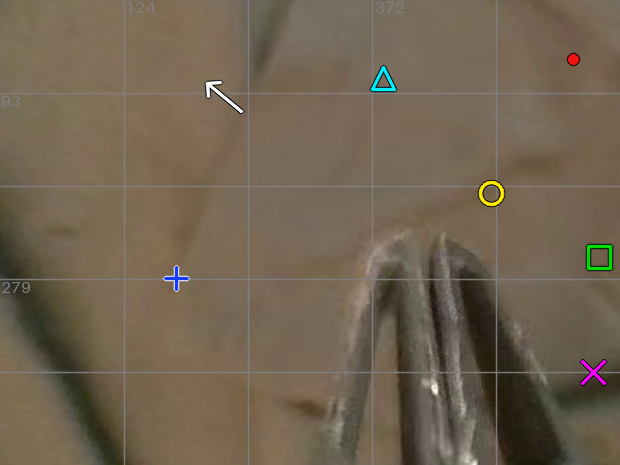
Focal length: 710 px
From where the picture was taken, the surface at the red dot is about 17.3 centimeters away.
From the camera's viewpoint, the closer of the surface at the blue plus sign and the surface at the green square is the surface at the green square.
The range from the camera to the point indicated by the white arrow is 20.0 centimeters.
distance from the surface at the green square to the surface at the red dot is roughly 5.1 centimeters
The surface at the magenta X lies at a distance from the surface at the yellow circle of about 5.6 centimeters.
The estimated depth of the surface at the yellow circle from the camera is 18.4 centimeters.
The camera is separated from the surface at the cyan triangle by 18.5 centimeters.
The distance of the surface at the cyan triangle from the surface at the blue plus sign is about 8.6 centimeters.
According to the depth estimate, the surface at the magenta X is 18.4 centimeters from the camera.
